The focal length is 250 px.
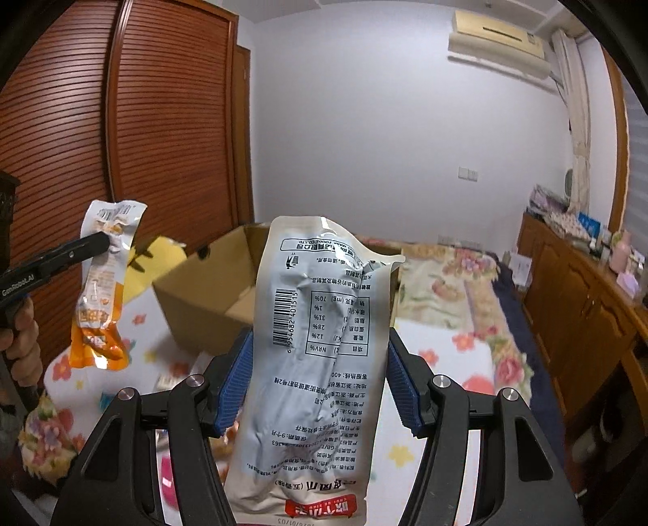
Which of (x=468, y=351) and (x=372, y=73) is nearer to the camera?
(x=468, y=351)

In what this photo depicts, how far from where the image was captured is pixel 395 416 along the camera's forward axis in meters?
0.26

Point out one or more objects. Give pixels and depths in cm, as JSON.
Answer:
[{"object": "wide pale grey snack bag", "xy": [320, 348], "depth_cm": 9.7}, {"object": "bed", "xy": [458, 352], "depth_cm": 33.7}]

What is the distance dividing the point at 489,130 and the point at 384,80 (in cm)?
92.3

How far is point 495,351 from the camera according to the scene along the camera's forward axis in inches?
24.79

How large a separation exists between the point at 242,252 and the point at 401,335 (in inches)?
12.96

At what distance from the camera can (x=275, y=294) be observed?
10.5 cm

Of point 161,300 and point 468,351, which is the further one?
point 468,351

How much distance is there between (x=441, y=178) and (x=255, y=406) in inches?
82.40

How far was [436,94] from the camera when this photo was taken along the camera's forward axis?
4.664 ft

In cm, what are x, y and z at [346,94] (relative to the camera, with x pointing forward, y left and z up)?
(166.6, -23.7, 142.0)

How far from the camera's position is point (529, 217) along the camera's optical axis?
1446 millimetres

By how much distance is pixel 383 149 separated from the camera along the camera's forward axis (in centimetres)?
180.4

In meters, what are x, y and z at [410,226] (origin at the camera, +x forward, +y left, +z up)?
(2.029, -0.803, 0.356)

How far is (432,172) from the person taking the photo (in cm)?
174.6

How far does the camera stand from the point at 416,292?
38.00 inches

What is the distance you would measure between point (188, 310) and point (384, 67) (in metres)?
2.14

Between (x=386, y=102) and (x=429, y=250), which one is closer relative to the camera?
(x=429, y=250)
